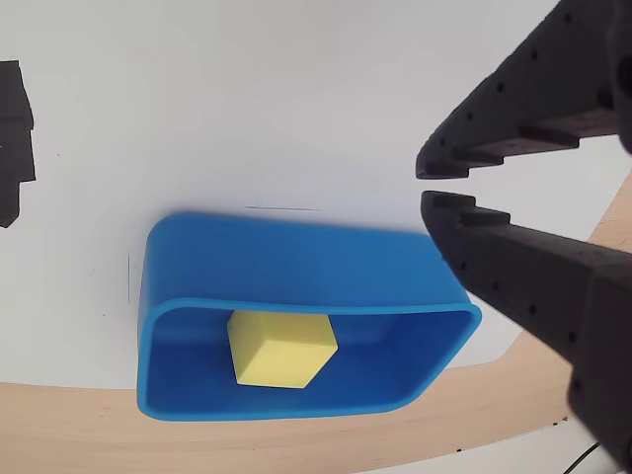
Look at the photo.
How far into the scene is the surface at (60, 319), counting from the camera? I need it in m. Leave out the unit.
0.299
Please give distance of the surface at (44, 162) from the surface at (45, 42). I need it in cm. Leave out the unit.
7.1
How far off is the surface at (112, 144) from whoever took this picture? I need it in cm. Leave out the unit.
22.4
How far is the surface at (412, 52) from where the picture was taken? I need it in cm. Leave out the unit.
22.4
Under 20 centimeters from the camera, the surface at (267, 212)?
no
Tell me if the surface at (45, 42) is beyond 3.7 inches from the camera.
yes
